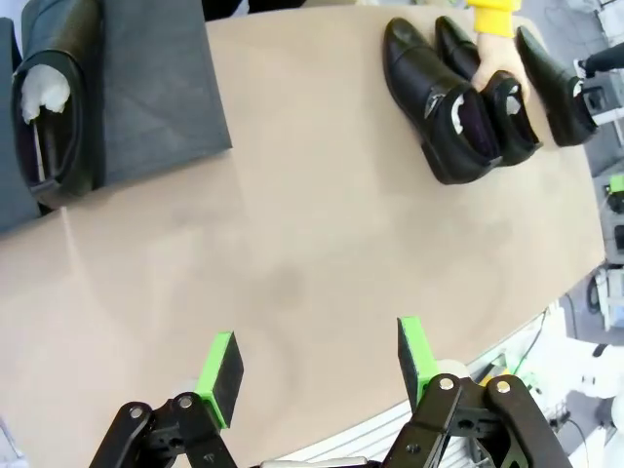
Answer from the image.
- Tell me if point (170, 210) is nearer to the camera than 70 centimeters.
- yes
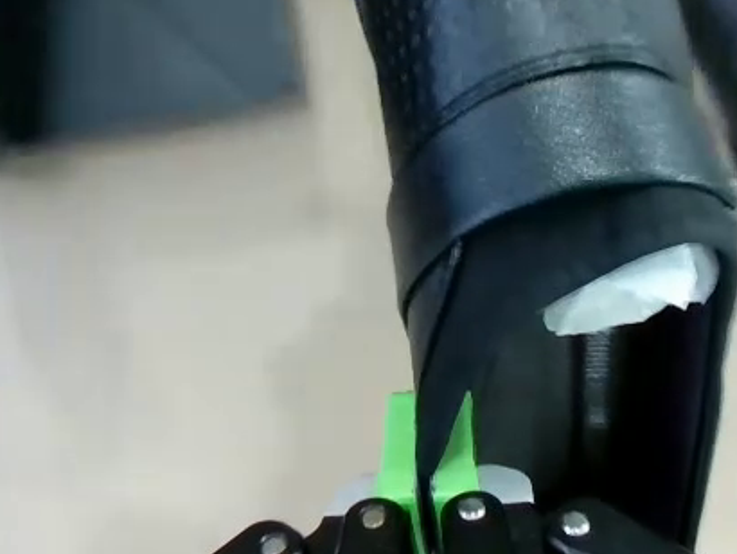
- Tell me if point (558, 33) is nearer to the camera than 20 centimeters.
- yes
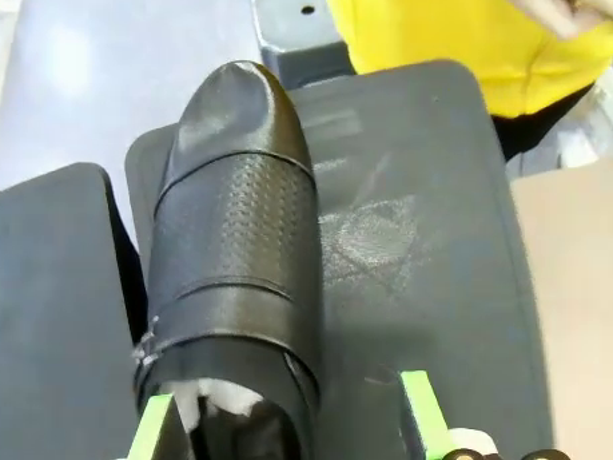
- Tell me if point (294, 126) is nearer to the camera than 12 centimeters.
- no
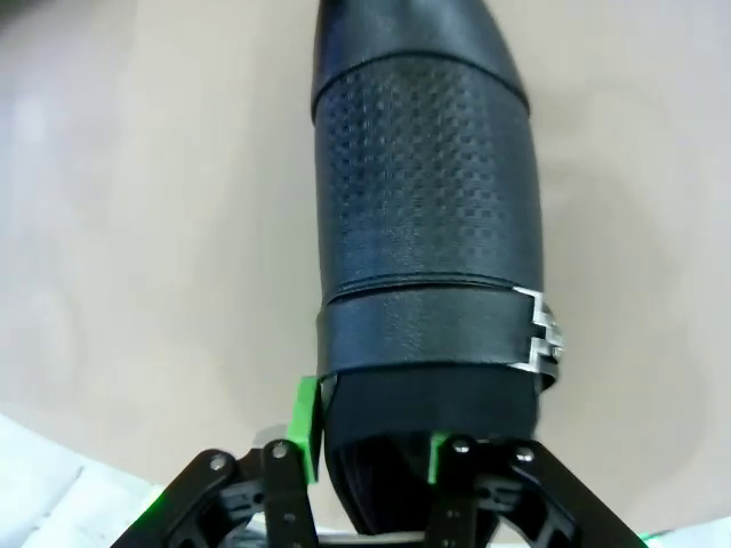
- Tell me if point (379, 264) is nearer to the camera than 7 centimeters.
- no
